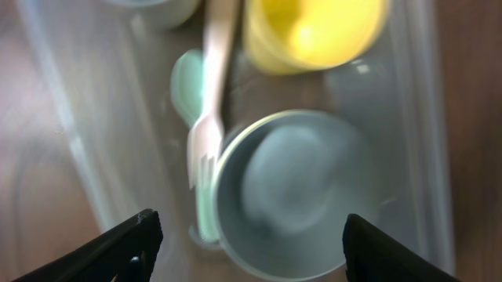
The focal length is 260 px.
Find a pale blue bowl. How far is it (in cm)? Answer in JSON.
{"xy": [302, 195], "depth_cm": 20.9}
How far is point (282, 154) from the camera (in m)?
0.20
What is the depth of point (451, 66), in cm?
24.9
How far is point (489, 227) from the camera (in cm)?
28.4
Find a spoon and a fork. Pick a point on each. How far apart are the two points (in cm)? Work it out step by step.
Spoon: pixel (187, 78), depth ≈ 21.2 cm
Fork: pixel (209, 110), depth ≈ 20.9 cm
Offset in the image plane ≈ 3.2 cm
Depth offset = 21.2 − 20.9 = 0.3 cm
Straight-line distance = √(offset in the image plane² + depth offset²) = √(3.2² + 0.3²) = 3.2 cm
